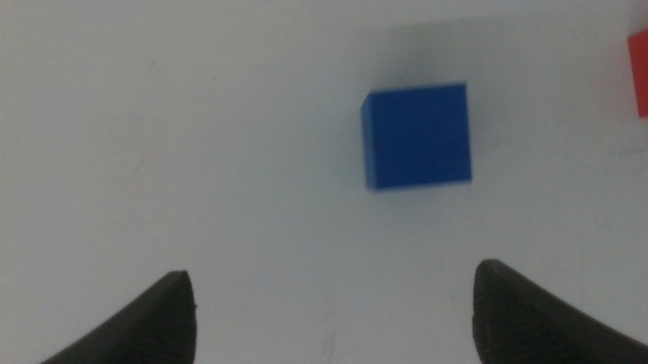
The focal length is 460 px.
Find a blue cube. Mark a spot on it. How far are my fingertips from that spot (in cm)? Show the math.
Where the fingertips would meet: at (343, 294), depth: about 11.9 cm
Blue cube: at (415, 117), depth: about 23.0 cm
Ahead = object depth - fingertip depth = 23.0 - 11.9 = 11.1 cm
Right of the fingertips: about 4.0 cm
Down from the fingertips: about -6.2 cm
Total distance = sqrt(ahead^2 + right^2 + down^2) = sqrt(11.1^2 + 4.0^2 + (-6.2)^2) = 13.3 cm
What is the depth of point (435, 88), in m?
0.23
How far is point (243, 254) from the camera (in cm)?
28.1
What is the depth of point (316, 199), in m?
0.28
